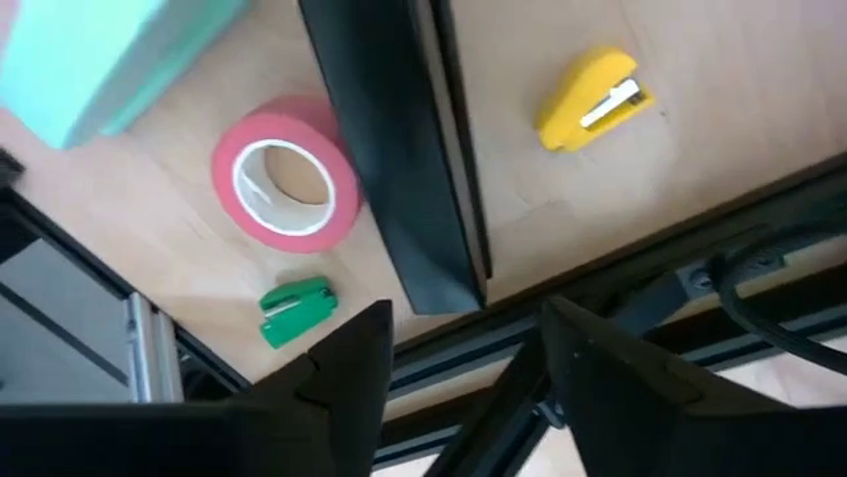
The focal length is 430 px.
Give me the in-plane correction for aiming the gripper at the pink tape roll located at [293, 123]. [centimeters] Digits only. Use signs: + is right and up.
(-5.9, 4.1)
What is the forward (approach-axis) distance from the jaw tips to the pink tape roll in centimeters? Digits only.
6.8
